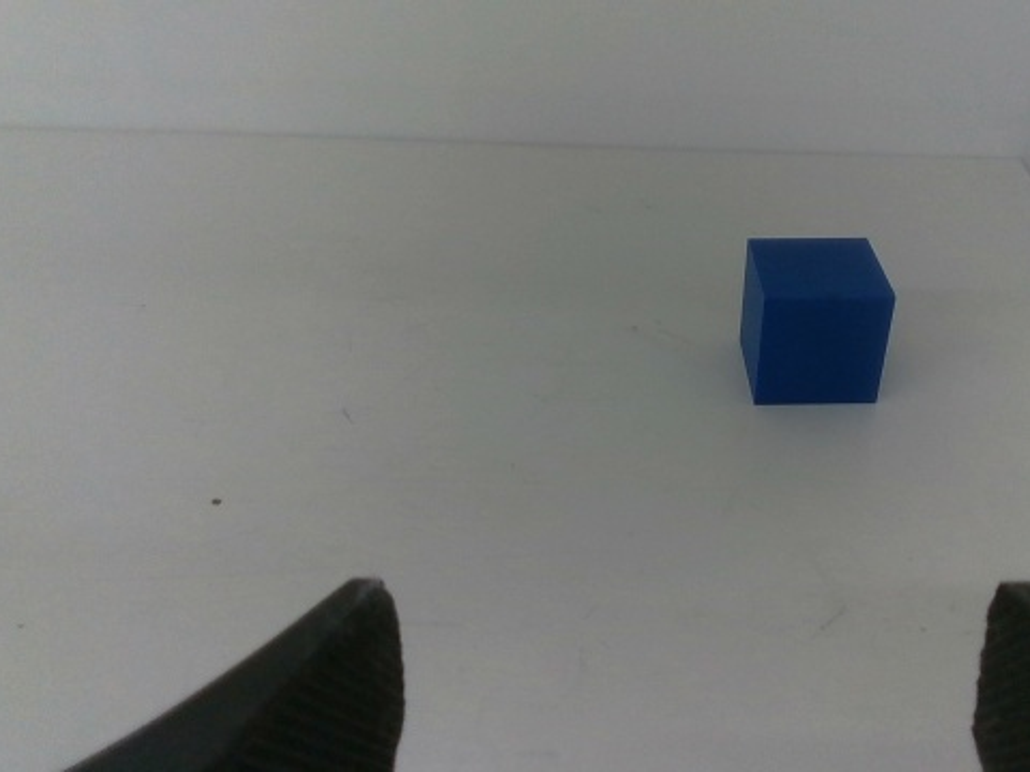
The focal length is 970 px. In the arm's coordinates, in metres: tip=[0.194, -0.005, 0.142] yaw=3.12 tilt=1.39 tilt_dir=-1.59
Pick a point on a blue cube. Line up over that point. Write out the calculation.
Blue cube: at (818, 322)
Spot straight below the gripper: below the image
Error right in the image ≈ 0.063 m
Error up in the image ≈ 0.253 m
Image right, in the arm's axes = (cos(yaw), sin(yaw)) = (cos(3.12), sin(3.12)) = (-1.000, 0.022)
Image up, in the arm's axes = (-sin(yaw), cos(yaw)) = (-0.022, -1.000)
Move = error right · image right + error up · image up = 0.063 · (-1.000, 0.022) + 0.253 · (-0.022, -1.000) = (-0.069, -0.252) m
New position = tip + move = (0.194, -0.005) + (-0.069, -0.252) = (0.125, -0.257) m
Length of the move = √((-0.069)² + (-0.252)²) = 0.261 m
Lined up to begin with (within 0.02 m)? 0.261 ≥ 0.02, so no
